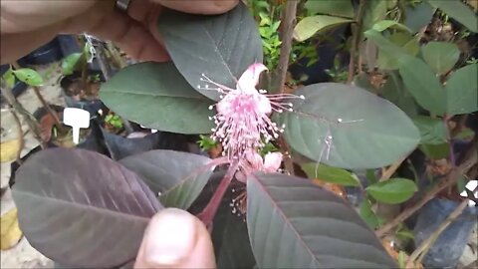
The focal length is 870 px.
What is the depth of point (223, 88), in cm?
51.6
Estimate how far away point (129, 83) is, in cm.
53.8
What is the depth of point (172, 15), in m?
0.530
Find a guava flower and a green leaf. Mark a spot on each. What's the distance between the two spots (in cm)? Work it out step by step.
Guava flower: pixel (246, 114), depth ≈ 51.5 cm
Green leaf: pixel (353, 130), depth ≈ 49.0 cm
Gap in the image plane ≈ 6.1 cm
Depth gap = 51.5 - 49.0 = 2.5 cm
Total distance = sqrt(gap in the image plane^2 + depth gap^2) = sqrt(6.1^2 + 2.5^2) = 6.6 cm
